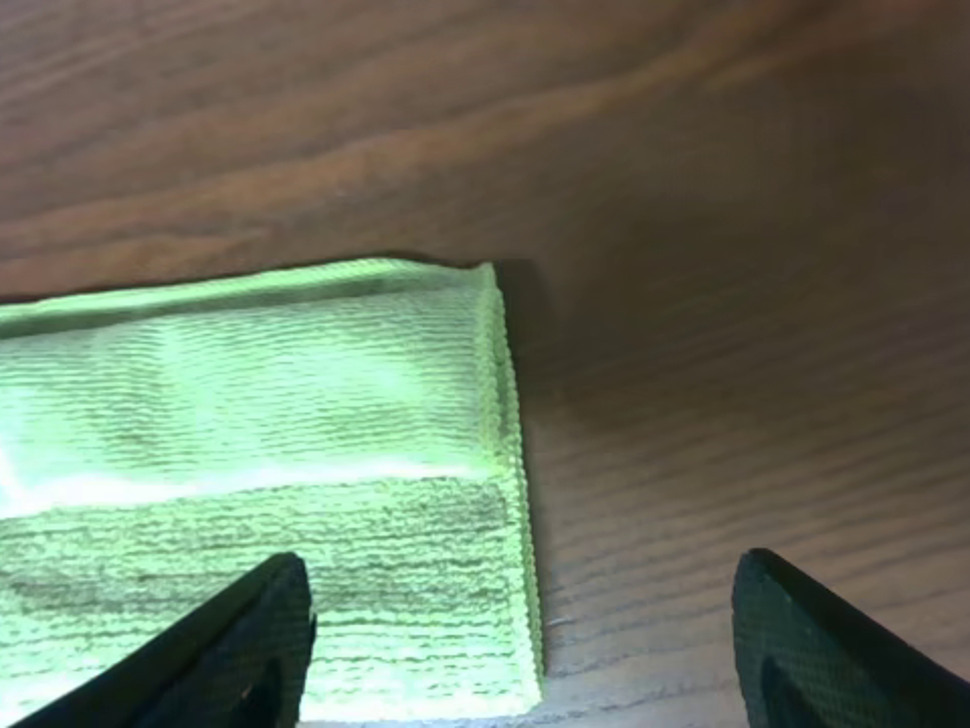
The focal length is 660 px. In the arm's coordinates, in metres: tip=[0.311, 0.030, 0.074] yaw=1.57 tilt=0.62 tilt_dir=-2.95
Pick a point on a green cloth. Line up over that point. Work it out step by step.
Green cloth: pixel (136, 437)
Where the gripper would land: (557, 545)
Error right in the image ≈ -0.118 m
Error up in the image ≈ 0.029 m
Image right, in the arm's axes = (cos(yaw), sin(yaw)) = (cos(1.57), sin(1.57)) = (0.001, 1.000)
Image up, in the arm's axes = (-sin(yaw), cos(yaw)) = (-1.000, 0.001)
Move = error right × image right + error up × image up = -0.118 × (0.001, 1.000) + 0.029 × (-1.000, 0.001) = (-0.029, -0.118) m
Goal = tip + move = (0.311, 0.030) + (-0.029, -0.118) = (0.282, -0.088) m
Length of the move = √((-0.029)² + (-0.118)²) = 0.122 m
Lined up before the move (within 0.02 m)? 0.122 ≥ 0.02, so no
